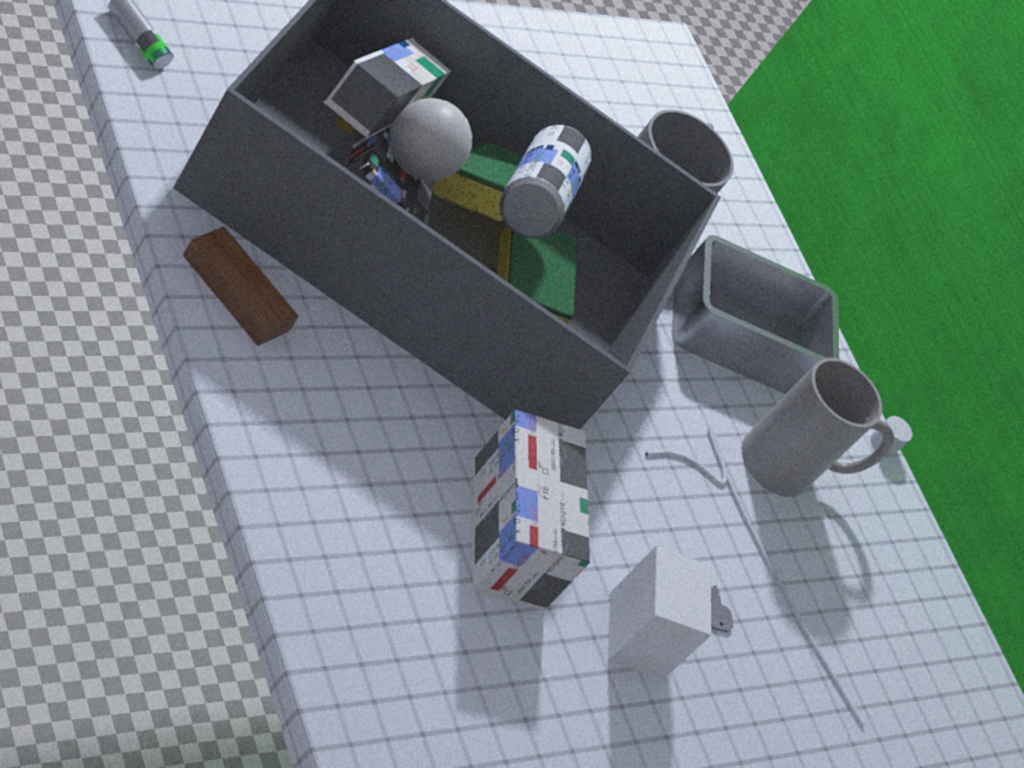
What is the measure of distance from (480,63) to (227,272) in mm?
332

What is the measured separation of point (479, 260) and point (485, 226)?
1.71 inches

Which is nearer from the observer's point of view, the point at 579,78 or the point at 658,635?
the point at 658,635

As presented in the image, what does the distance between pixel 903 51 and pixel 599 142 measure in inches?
18.05

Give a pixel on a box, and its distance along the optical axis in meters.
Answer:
(530,511), 1.517 meters

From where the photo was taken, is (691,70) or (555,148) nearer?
(555,148)

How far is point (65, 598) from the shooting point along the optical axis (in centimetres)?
233.1

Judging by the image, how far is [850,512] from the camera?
70.89 inches

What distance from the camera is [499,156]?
5.815 ft

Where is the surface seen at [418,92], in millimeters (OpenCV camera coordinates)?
(-77, -241, 1682)

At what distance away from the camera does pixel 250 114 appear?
156.6 centimetres

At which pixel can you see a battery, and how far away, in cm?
(141, 33), 170.3 cm

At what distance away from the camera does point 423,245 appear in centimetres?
158.4

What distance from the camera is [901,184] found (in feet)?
6.844

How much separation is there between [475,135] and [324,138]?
147 mm

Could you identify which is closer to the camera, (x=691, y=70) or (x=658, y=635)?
(x=658, y=635)

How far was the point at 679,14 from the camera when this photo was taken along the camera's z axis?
361.6 centimetres

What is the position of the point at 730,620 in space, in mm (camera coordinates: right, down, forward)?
(177, 192, 1649)

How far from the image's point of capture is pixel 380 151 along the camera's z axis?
5.424ft
